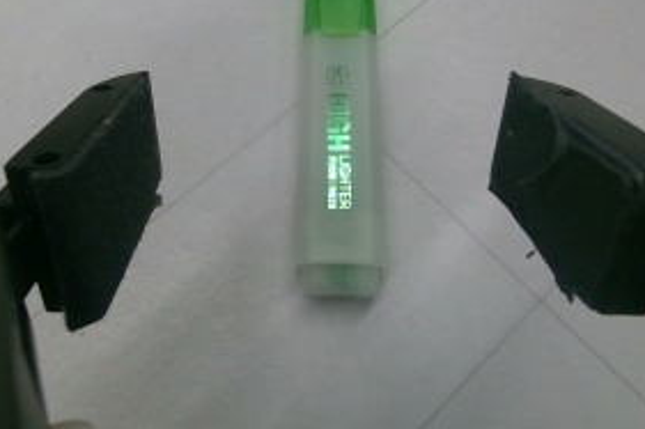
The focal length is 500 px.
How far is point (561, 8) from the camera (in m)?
0.173
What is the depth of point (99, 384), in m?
0.135
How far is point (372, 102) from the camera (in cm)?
14.9
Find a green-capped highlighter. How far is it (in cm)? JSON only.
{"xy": [343, 209], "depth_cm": 13.6}
